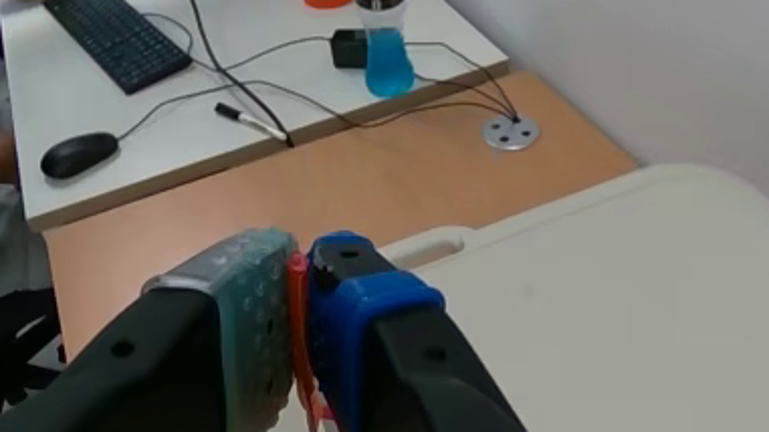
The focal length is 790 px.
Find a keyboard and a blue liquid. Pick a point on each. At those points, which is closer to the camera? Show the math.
Keyboard: pixel (136, 55), depth: about 122.9 cm
Blue liquid: pixel (392, 75), depth: about 109.7 cm
Depths: 109.7 < 122.9
Closer to the camera: blue liquid
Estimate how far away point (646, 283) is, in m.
0.54
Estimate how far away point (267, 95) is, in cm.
113.1
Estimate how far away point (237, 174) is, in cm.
102.9
